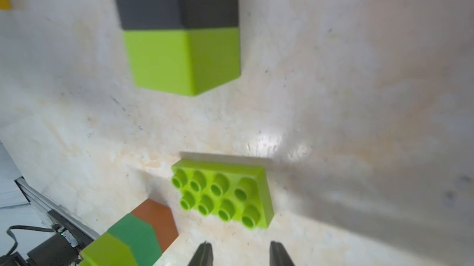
Lengthwise, the long lime brick at column 180, row 61 comes in at around 1.6 in.
Width-wise, the green brick at column 224, row 190 comes in at 1.2 in.
The long lime brick at column 180, row 61 has a depth from the camera of 2.6 in.
The green brick at column 224, row 190 and the long lime brick at column 180, row 61 sit about 2.7 in from each other.
